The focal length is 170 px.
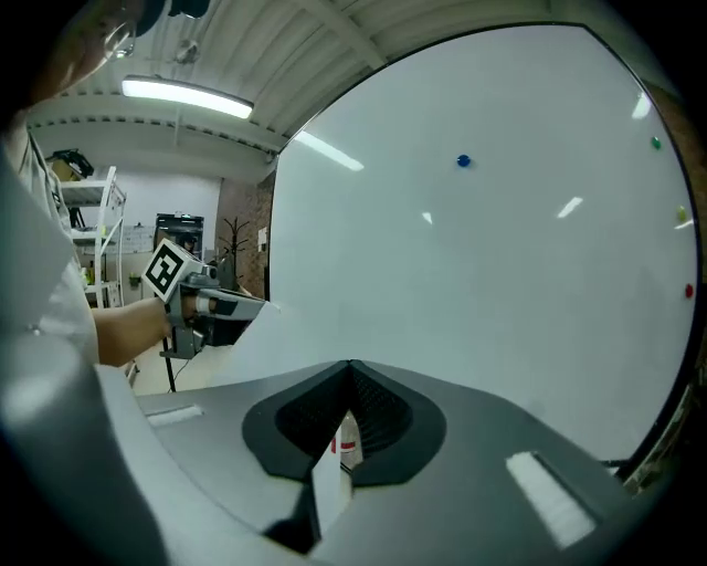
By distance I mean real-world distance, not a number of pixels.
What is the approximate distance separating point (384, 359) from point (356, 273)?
181 millimetres

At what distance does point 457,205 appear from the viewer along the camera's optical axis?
0.685 ft

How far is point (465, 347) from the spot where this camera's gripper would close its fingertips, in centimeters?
20.2

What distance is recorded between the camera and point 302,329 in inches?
19.34

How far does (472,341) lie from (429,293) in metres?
0.10

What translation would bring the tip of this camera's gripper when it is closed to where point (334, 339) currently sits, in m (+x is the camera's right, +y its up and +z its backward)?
(-0.041, -0.091, -0.289)

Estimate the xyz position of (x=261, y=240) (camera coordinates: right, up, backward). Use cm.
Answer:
(-121.7, 54.1, -201.2)

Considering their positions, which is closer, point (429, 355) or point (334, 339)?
point (429, 355)

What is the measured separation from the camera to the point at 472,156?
7.22 inches

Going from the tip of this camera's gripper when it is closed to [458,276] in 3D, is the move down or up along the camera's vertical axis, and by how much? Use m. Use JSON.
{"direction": "up", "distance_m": 0.059}

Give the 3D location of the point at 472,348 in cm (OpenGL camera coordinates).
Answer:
(17.0, -9.7, -20.1)

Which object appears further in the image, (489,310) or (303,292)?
(303,292)

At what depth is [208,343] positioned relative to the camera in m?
0.21

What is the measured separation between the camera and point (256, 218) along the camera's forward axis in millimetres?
2129

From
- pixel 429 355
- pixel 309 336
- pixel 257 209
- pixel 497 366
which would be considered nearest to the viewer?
pixel 497 366

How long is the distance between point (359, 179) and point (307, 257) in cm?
24.7

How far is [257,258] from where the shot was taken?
207.1 cm

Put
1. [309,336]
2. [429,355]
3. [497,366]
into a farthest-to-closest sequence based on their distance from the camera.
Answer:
[309,336]
[429,355]
[497,366]

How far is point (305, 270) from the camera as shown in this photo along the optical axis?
1.543ft

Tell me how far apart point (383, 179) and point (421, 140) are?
100 mm

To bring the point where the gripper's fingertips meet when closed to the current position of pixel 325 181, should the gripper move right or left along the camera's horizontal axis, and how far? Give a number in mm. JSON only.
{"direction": "left", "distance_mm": 69}

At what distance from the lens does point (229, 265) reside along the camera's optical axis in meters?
1.43

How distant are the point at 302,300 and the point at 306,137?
0.57 meters

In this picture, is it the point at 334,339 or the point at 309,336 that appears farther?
the point at 309,336

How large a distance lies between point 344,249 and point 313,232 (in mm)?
133

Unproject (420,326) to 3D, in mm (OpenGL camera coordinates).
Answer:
(108, -73, -255)

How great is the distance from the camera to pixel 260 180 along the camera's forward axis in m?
2.11
